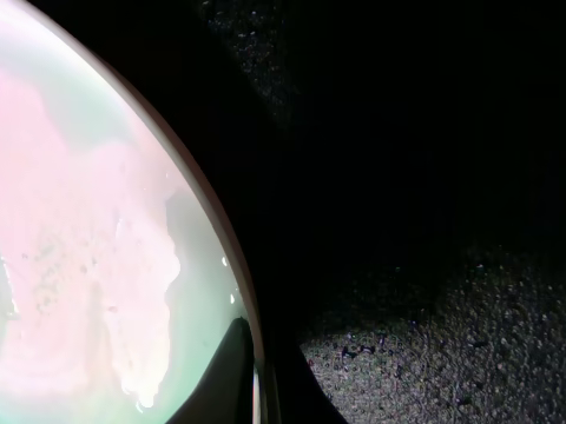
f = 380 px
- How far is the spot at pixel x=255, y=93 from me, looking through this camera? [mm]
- Roughly 83 mm from the viewpoint.
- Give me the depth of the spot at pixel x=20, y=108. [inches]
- The camera is 3.9 in from the spot at pixel x=20, y=108.
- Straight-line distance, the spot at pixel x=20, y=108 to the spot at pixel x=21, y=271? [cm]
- Approximately 5.4 cm.
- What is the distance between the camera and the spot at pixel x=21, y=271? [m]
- It's 0.118 m away.
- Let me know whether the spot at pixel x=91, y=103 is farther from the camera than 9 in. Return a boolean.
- False
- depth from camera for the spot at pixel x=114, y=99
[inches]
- I'd say 3.6 in.
